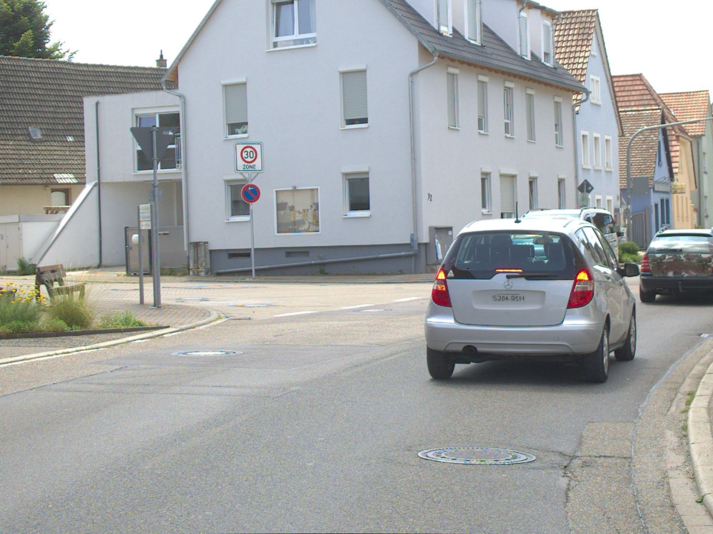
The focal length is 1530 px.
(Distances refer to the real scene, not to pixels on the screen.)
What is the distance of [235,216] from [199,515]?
40405mm

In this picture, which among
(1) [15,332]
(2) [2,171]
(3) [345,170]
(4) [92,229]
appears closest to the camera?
(1) [15,332]

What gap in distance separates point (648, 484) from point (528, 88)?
143ft

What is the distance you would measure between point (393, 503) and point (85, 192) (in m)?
60.0

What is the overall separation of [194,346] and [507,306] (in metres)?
6.14

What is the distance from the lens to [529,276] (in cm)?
1426

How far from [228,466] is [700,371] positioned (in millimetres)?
7700

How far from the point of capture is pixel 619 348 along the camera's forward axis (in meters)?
15.0

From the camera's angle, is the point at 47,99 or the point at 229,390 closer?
the point at 229,390

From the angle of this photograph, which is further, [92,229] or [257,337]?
[92,229]

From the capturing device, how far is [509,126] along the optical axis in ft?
165

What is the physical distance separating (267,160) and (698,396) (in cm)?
3255

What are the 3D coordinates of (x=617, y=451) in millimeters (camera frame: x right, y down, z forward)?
(1812, 1274, 10651)

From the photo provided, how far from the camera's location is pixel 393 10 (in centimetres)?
4507

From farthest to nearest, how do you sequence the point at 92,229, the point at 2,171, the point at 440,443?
the point at 2,171 > the point at 92,229 > the point at 440,443

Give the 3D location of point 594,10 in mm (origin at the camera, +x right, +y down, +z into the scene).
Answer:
(9783, -10481, 62894)

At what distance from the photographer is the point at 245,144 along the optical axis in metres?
48.0

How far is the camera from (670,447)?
10925mm

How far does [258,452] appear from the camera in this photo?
1043 cm

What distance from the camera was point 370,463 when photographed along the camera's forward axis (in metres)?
9.93

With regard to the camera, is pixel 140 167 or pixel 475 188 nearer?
pixel 475 188

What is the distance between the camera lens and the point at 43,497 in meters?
8.63

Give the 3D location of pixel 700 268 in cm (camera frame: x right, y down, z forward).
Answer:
(627, 3, 2794)
